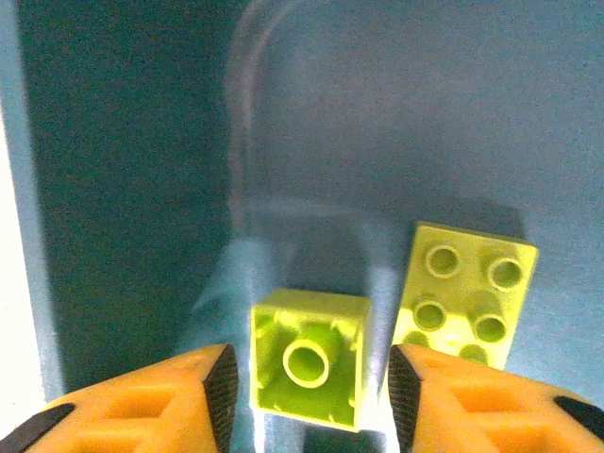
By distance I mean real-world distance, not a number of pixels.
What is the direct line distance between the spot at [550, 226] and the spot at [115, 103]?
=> about 113mm
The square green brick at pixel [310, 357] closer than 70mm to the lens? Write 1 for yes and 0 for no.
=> 0
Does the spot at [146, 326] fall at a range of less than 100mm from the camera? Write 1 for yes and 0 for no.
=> 1
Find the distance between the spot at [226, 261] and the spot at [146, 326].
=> about 35mm
